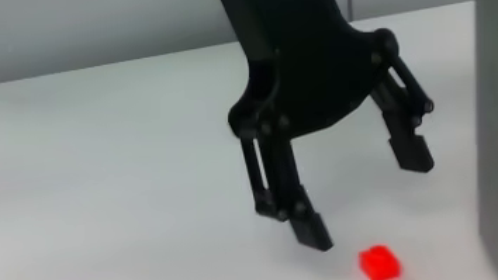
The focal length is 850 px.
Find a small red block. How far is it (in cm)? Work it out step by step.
Location: (380, 265)
Edges: (365, 272), (395, 257)
Size in the image = √((395 - 365)² + (272 - 257)²) = 34 px
True size ≈ 1.8 cm
Depth = focal length × true size / size in the image = 850 × 1.8 / 34 = 45.0 cm
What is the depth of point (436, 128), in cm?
55.8
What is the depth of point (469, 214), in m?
0.478
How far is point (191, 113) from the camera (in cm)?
62.3
